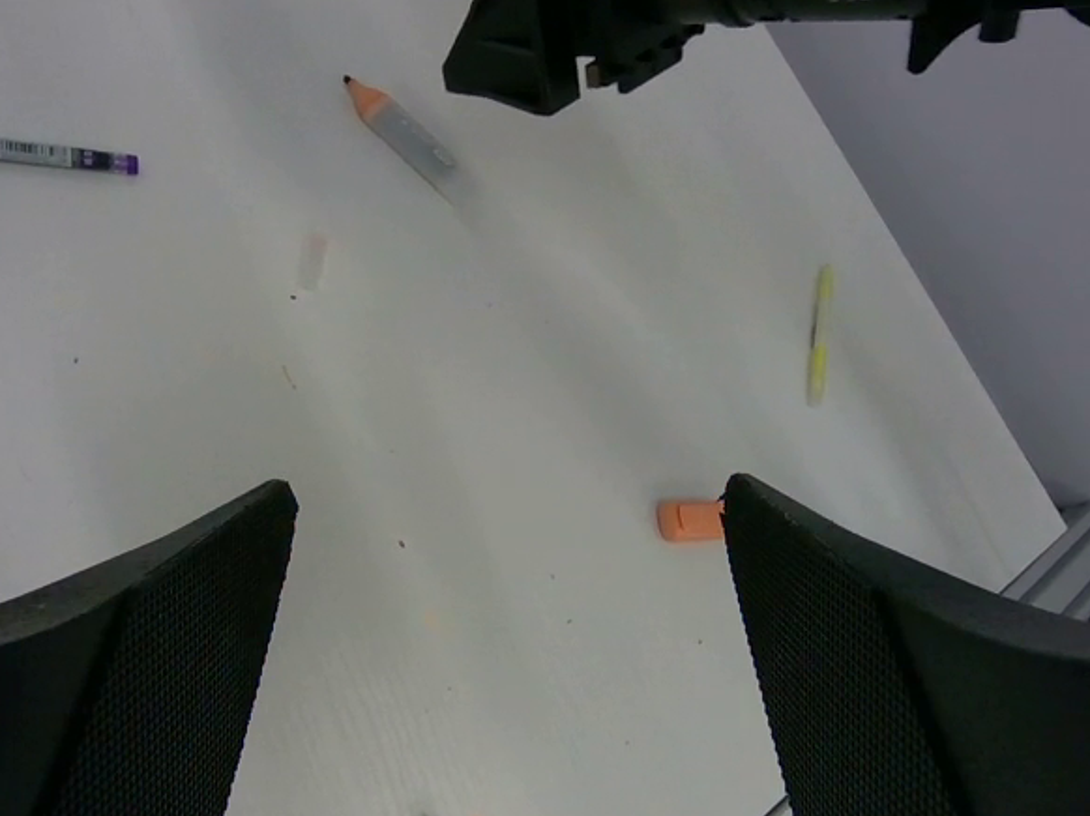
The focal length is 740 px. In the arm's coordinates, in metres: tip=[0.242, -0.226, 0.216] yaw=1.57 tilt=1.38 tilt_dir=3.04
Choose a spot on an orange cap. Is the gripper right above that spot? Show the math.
Orange cap: at (684, 521)
Where the gripper would land: (292, 643)
Offset right in the image ≈ 0.205 m
Offset up in the image ≈ 0.079 m
Image right, in the arm's axes = (cos(yaw), sin(yaw)) = (cos(1.57), sin(1.57)) = (0.001, 1.000)
Image up, in the arm's axes = (-sin(yaw), cos(yaw)) = (-1.000, 0.001)
Move = offset right · image right + offset up · image up = 0.205 · (0.001, 1.000) + 0.079 · (-1.000, 0.001) = (-0.079, 0.205) m
Goal = tip + move = (0.242, -0.226) + (-0.079, 0.205) = (0.163, -0.021) m
Length of the move = √((-0.079)² + 0.205²) = 0.220 m
Lined up (within 0.02 m)? 0.220 ≥ 0.02, so no
